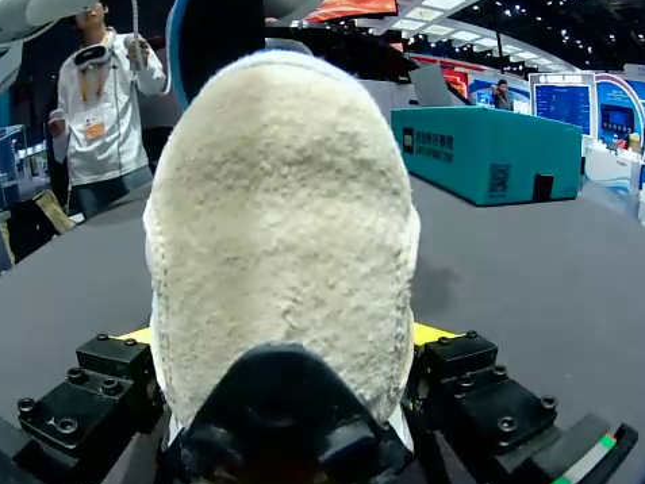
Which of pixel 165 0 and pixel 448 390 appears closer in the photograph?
pixel 448 390

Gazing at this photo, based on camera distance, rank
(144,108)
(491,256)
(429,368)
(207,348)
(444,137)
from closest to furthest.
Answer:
(207,348)
(429,368)
(491,256)
(444,137)
(144,108)

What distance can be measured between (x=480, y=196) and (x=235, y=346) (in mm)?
404

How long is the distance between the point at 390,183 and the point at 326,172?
1.6cm

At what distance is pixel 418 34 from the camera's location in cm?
414.8

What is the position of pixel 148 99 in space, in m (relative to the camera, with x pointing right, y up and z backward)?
(-1.544, 1.274, -1.990)

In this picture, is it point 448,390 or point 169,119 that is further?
point 169,119

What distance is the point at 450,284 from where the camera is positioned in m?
0.199

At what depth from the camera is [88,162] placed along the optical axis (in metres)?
0.872

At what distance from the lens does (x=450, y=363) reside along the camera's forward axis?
0.233 feet

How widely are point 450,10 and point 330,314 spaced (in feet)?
20.586

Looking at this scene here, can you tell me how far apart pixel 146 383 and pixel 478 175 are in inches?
16.69

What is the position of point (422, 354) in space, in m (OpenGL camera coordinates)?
(0.033, -0.037, -0.085)

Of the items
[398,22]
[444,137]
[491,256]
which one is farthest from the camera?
[398,22]

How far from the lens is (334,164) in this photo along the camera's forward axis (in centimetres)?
6.1

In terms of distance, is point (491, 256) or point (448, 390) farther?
point (491, 256)

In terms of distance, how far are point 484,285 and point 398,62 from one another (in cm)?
277.1

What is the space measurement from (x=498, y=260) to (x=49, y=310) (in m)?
0.387

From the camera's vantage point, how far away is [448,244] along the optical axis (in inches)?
10.39

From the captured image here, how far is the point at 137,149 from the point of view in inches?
40.52

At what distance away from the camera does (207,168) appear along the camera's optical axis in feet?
0.186

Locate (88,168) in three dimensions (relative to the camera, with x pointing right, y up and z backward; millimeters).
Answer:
(-980, 297, -883)

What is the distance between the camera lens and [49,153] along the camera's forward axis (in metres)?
1.979
